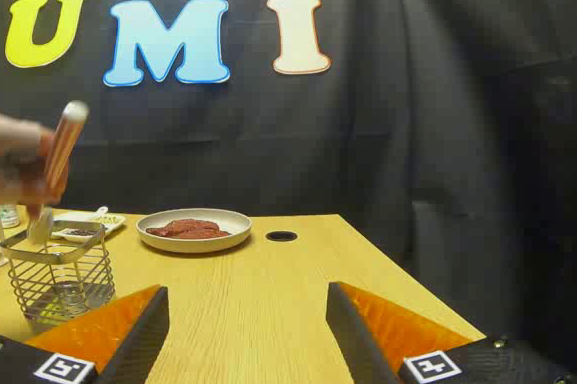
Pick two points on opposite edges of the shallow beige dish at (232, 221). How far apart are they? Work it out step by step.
True span ≈ 20.0 cm
Edge pixels: (138, 230), (250, 230)
Apparent span = 250 - 138 = 112 px
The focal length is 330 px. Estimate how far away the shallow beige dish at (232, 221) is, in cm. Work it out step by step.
Distance from the camera = focal length * true span / apparent span = 330 * 20.0 / 112 = 58.9 cm
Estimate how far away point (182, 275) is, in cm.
39.2
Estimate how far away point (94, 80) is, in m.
0.824
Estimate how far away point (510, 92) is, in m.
0.540
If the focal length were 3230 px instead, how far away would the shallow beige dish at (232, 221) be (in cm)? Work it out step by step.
Distance from the camera = focal length * true span / apparent span = 3230 * 20.0 / 112 = 576.8 cm
